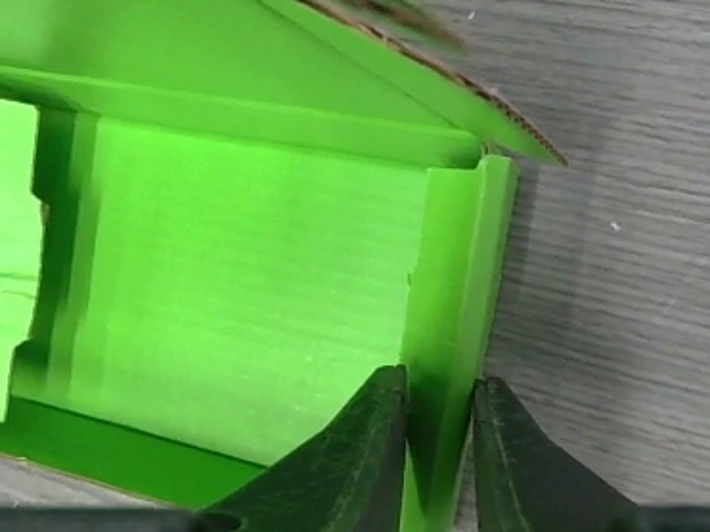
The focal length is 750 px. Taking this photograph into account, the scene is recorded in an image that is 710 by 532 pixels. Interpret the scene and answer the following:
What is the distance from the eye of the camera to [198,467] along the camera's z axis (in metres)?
0.175

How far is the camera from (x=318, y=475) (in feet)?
0.303

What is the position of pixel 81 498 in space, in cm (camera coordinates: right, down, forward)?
(-7.0, 6.0, 20.1)

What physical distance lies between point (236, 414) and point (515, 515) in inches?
4.35

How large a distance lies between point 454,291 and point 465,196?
18mm

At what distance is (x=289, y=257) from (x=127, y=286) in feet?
0.143

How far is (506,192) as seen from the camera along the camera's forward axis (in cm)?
13.8

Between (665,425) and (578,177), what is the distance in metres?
0.053

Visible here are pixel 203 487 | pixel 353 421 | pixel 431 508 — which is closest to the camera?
pixel 353 421

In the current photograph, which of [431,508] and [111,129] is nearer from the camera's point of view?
[431,508]

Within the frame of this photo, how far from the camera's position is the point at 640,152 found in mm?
143

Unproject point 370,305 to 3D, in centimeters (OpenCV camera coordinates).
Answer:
(0.4, 0.9, 16.3)

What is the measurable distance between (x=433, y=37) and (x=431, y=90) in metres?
0.044

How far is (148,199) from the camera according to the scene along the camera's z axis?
0.185m

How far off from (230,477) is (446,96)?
0.330 ft

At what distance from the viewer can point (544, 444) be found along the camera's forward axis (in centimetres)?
10.1

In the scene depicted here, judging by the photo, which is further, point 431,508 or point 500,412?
point 431,508

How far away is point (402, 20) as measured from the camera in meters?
0.161

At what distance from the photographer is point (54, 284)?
194mm

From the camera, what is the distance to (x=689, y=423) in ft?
0.461

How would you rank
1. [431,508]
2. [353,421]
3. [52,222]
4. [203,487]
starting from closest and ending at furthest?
[353,421] < [431,508] < [203,487] < [52,222]

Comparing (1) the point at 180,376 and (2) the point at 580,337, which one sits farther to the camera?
(1) the point at 180,376

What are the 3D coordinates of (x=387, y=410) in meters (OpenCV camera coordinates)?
(0.005, 0.023, 0.118)
